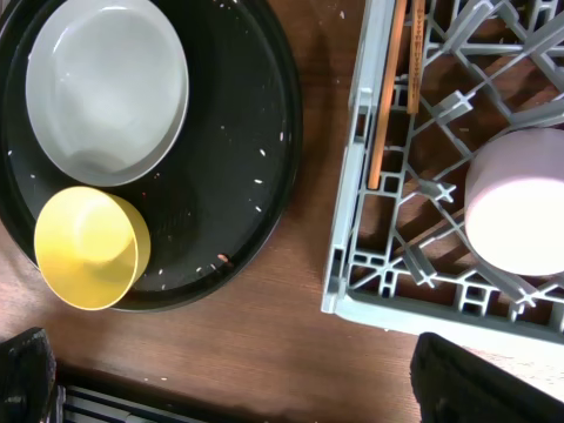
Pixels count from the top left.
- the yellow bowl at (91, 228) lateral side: Left
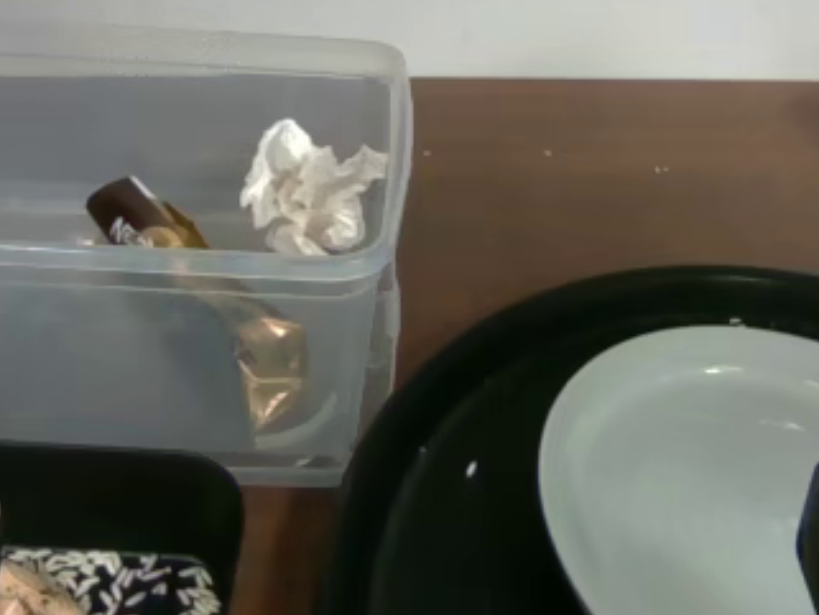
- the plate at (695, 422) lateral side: Right
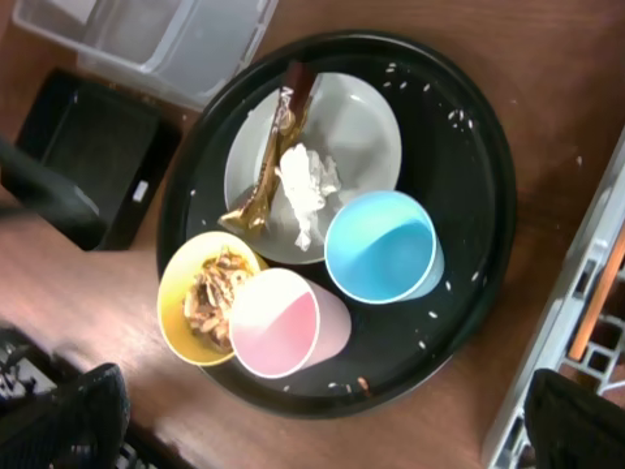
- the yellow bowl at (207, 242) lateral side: Left
